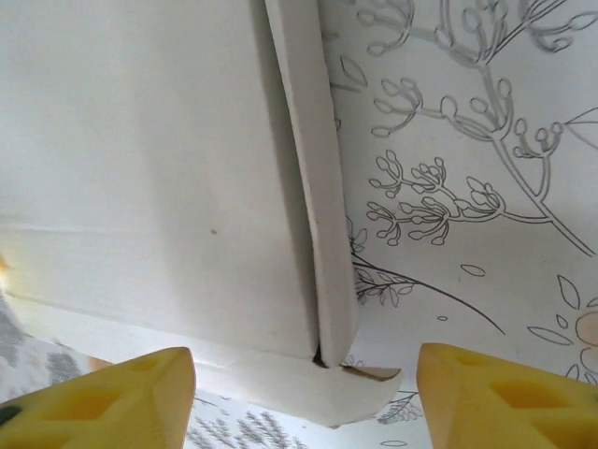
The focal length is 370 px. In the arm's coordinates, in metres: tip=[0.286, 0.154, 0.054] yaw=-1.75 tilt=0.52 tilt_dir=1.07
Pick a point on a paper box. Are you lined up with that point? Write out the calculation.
Paper box: pixel (123, 187)
Spot straight below the gripper: (325, 340)
Gap right in the picture ≈ -0.077 m
Gap up in the picture ≈ 0.038 m
Picture right, in the arm's axes = (cos(yaw), sin(yaw)) = (cos(-1.75), sin(-1.75)) = (-0.178, -0.984)
Picture up, in the arm's axes = (-sin(yaw), cos(yaw)) = (0.984, -0.178)
Move = gap right × picture right + gap up × picture up = -0.077 × (-0.178, -0.984) + 0.038 × (0.984, -0.178) = (0.051, 0.069) m
Goal = tip + move = (0.286, 0.154) + (0.051, 0.069) = (0.337, 0.223) m
Distance to move = √(0.051² + 0.069²) = 0.086 m
Lined up (within 0.02 m)? 0.086 ≥ 0.02, so no
